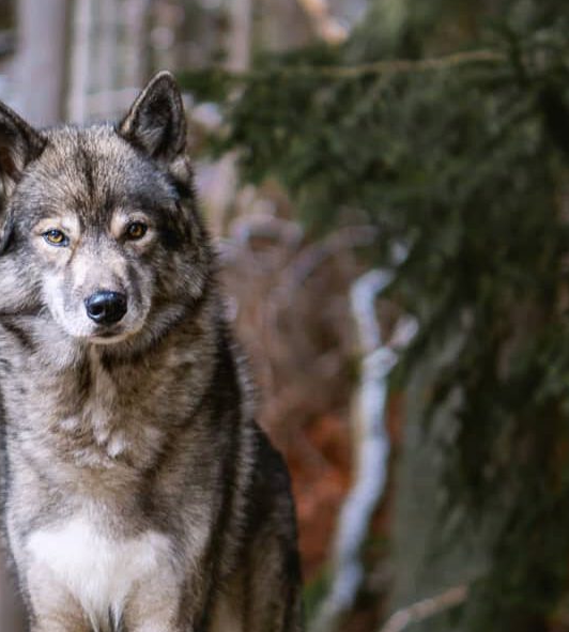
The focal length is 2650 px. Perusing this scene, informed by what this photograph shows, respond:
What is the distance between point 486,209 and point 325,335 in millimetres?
18165

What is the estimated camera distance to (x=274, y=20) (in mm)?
33564

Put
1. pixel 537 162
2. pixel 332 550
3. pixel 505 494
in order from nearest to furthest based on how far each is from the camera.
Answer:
1. pixel 537 162
2. pixel 505 494
3. pixel 332 550

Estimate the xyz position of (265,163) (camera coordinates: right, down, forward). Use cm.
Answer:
(-8, -69, 1204)

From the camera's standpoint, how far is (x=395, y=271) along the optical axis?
12.5 m

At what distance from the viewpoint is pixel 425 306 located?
14.2 m

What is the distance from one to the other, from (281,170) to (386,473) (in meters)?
13.3

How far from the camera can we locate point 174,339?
7715 millimetres

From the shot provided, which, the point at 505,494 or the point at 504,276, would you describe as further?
the point at 505,494

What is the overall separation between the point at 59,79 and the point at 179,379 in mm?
13086

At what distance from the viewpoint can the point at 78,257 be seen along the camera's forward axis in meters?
7.44

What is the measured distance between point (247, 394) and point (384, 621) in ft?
46.8

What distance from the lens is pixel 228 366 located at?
8.19 meters

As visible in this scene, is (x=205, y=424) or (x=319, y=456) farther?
(x=319, y=456)

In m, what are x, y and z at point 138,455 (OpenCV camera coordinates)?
(-0.41, 0.39, 7.37)

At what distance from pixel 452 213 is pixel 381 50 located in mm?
3564

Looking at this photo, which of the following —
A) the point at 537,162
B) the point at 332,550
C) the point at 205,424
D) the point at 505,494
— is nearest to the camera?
the point at 205,424

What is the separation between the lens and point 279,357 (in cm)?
2779

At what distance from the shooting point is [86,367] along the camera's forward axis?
751 cm

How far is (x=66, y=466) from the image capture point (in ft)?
24.2

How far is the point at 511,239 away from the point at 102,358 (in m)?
4.49

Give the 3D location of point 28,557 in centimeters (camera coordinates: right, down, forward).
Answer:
(-72, 68, 739)

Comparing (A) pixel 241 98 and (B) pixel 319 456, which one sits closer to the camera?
(A) pixel 241 98
